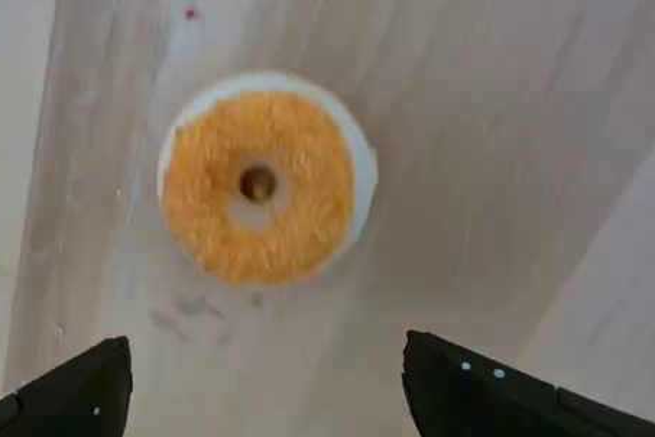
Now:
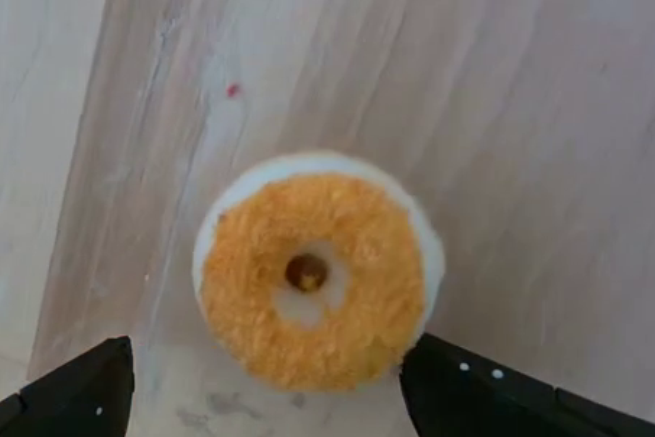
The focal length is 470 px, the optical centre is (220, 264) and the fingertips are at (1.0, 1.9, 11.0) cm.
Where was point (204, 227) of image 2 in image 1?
[166, 142]
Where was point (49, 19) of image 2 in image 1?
out of view
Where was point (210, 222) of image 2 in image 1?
[170, 136]
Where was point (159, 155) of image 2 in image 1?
[126, 77]
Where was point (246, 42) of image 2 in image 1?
out of view
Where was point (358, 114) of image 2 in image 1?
[306, 38]
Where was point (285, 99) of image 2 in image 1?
[243, 20]
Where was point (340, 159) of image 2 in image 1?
[287, 78]
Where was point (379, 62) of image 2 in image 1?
out of view
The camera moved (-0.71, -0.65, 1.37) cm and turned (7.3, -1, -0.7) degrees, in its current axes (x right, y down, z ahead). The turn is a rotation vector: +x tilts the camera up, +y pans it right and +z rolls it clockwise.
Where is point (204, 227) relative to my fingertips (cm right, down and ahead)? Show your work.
Match in image 1: (166, 142)
Lens distortion: small
With the camera's turn undone = (166, 142) rotated by (-7.3, 1, 0.7) degrees = (177, 204)
Disparity in x = 177 − 204 = -27 px
Pixels from centre = 177 − 220 = -43 px
Depth = (focal length × move right − pixels from centre × move ahead) / disparity = (470 × (-0.71) − (-43) × 1.37) / (-27) = (-333.7 − (-58.91)) / (-27) = -274.79 / (-27) = 10.2 cm
Right of the camera = (x − centre x) × depth / focal length = (204 − 220) × 10.2 / 470 = -0.3 cm
Down from the camera = (y − centre y) × depth / focal length = (227 − 264) × 10.2 / 470 = -0.8 cm
From the fingertips = (right, down, depth) − fingertips = (-0.3, -0.8, 10.2) − (1.0, 1.9, 11.0) = (-1.3, -2.7, -0.8) cm
Between the fingers? no
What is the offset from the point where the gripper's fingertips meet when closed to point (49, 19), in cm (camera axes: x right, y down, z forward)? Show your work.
Match in image 1: out of view, so can't triangulate
Estimated depth ≈ 10.2 cm
Right of the camera = (x − centre x) × depth / focal length = (49 − 220) × 10.2 / 470 = -3.7 cm
Down from the camera = (y − centre y) × depth / focal length = (19 − 264) × 10.2 / 470 = -5.3 cm
From the fingertips = (right, down, depth) − fingertips = (-3.7, -5.3, 10.2) − (1.0, 1.9, 11.0) = (-4.7, -7.2, -0.8) cm
Between the fingers? no
